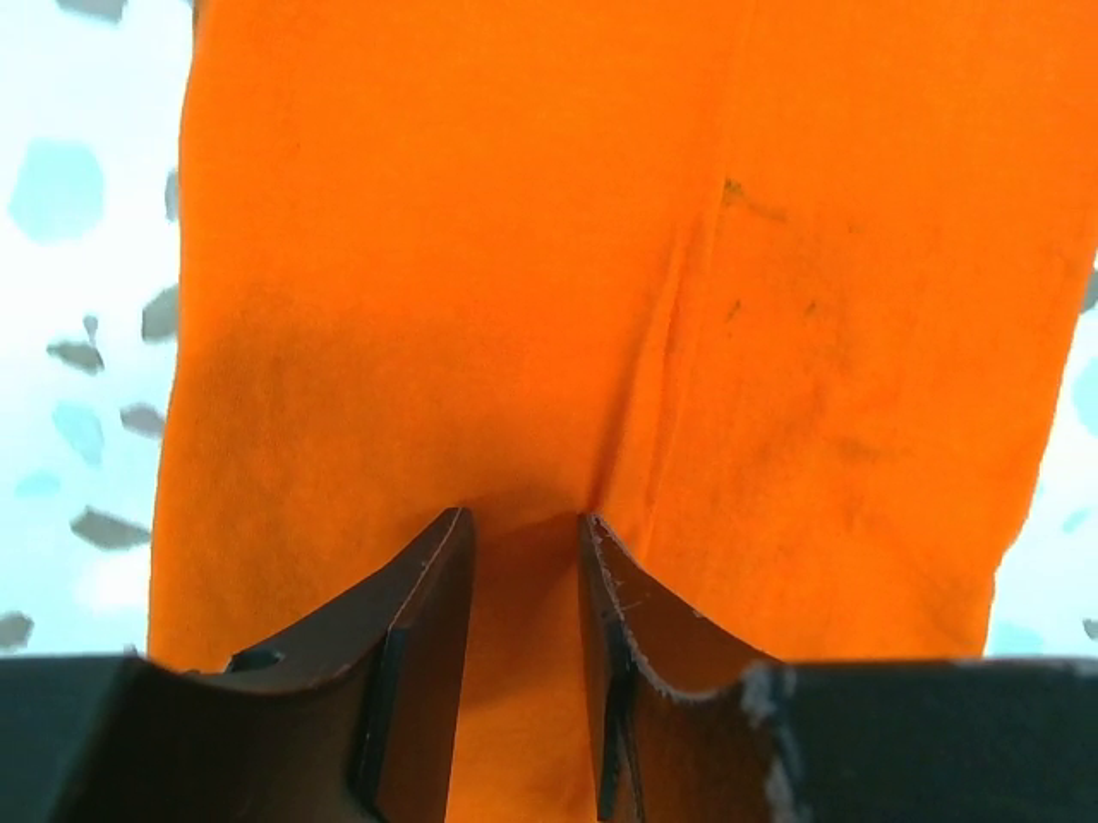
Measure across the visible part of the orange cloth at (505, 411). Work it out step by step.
Physical size ~ 20.9 cm
Opposite edges: (170, 411), (1052, 411)
Apparent size = 1052 - 170 = 882 px
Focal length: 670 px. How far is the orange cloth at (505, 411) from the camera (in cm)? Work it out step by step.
Depth = focal length * physical size / apparent size = 670 * 20.9 / 882 = 15.9 cm
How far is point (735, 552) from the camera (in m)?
0.160
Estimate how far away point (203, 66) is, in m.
0.124
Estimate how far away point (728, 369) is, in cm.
15.3
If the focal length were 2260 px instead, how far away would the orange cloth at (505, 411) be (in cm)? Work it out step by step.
Depth = focal length * physical size / apparent size = 2260 * 20.9 / 882 = 53.6 cm
